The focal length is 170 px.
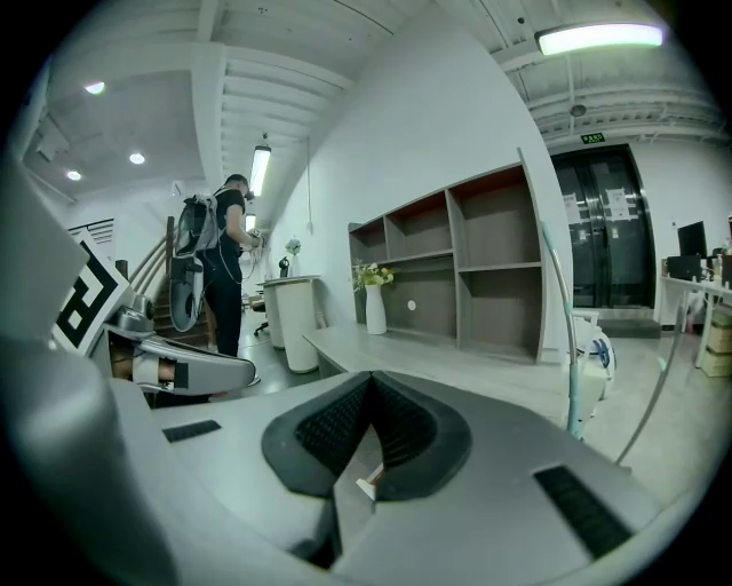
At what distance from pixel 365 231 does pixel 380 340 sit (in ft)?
2.042

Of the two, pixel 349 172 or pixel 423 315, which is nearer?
pixel 423 315

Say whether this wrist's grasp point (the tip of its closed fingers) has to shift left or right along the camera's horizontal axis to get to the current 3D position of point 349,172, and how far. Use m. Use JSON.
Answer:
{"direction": "left", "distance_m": 0.153}

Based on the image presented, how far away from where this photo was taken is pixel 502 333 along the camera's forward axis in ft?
1.675

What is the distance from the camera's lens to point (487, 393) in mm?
299

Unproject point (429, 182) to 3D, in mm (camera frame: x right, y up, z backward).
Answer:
(263, 475, -682)

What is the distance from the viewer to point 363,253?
41.01 inches

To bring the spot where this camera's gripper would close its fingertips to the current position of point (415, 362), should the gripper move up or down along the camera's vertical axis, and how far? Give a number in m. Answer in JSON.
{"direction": "down", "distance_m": 0.174}

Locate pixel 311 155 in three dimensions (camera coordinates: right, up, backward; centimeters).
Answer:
(-71.1, 160.9, -171.7)

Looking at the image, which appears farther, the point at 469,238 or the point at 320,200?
the point at 320,200

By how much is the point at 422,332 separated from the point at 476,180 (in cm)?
63.7

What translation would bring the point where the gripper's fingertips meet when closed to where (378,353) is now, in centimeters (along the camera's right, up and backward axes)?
(3.3, -17.7, -48.6)

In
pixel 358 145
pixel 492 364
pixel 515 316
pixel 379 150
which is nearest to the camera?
pixel 492 364

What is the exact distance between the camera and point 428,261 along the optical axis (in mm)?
724

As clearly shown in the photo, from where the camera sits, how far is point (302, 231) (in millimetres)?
2083

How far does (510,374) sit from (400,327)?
57.8 cm

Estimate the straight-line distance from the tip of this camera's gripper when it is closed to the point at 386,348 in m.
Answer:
0.554

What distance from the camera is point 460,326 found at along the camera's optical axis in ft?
1.743

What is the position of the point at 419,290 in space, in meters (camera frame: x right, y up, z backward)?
(0.229, -0.007, -0.796)

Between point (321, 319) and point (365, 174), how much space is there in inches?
50.61

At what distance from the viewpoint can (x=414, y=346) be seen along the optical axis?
620 mm

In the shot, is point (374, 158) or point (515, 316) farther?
point (374, 158)

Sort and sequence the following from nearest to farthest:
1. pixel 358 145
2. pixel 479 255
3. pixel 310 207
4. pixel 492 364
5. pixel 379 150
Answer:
pixel 492 364, pixel 479 255, pixel 379 150, pixel 358 145, pixel 310 207

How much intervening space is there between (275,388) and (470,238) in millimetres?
1461

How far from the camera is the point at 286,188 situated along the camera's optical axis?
8.715 feet

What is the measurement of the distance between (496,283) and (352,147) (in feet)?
4.343

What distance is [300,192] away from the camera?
207.7 cm
